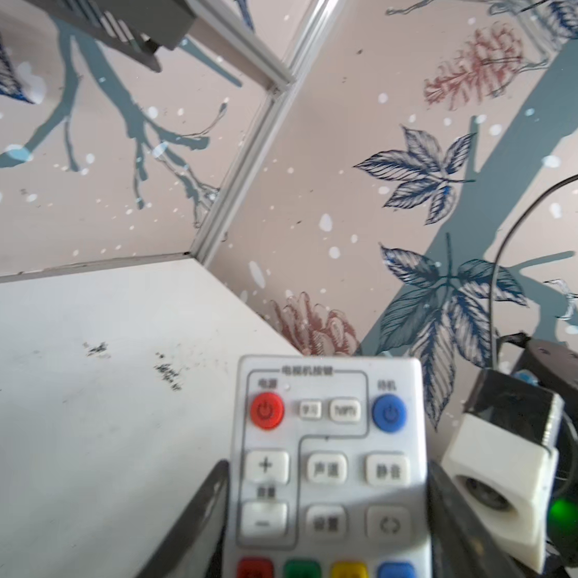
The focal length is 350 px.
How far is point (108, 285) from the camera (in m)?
0.556
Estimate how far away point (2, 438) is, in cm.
31.5
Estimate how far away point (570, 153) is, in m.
0.574
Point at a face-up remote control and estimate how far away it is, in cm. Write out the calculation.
Location: (329, 459)
Endpoints: (230, 475), (426, 475)
Size in pixels = 426 − 230 = 196 px
Physical size ≈ 4.8 cm
Distance = focal length × physical size ÷ size in pixels = 350 × 4.8 ÷ 196 = 8.6 cm
